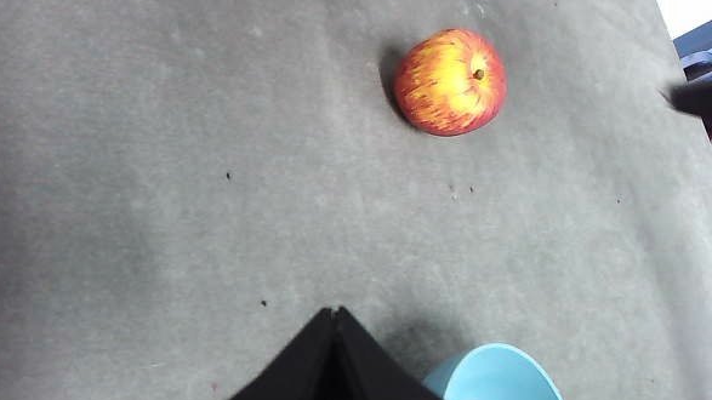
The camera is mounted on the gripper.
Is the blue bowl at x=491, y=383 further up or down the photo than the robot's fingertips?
In the photo, the blue bowl at x=491, y=383 appears further down.

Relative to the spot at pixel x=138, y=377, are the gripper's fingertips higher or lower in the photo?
In the photo, the gripper's fingertips appear higher than the spot at pixel x=138, y=377.

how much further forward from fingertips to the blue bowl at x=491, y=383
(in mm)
It's 170 mm.

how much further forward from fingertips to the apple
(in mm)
It's 275 mm.

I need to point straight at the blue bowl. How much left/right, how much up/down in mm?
That's 99 mm to the right and 148 mm down.

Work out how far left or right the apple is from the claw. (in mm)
81 mm to the right, roughly.

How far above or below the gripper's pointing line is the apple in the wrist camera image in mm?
Jog 25 mm up.

